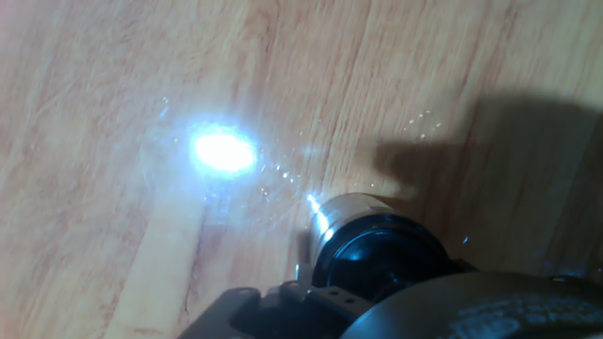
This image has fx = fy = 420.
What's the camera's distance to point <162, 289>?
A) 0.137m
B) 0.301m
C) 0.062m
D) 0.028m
B
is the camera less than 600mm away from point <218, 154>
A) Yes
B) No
A
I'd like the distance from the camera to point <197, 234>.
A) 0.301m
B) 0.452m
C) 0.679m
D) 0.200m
A
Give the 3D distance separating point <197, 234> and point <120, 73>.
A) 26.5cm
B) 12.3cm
B
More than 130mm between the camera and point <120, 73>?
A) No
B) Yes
B
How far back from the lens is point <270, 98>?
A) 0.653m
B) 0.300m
B
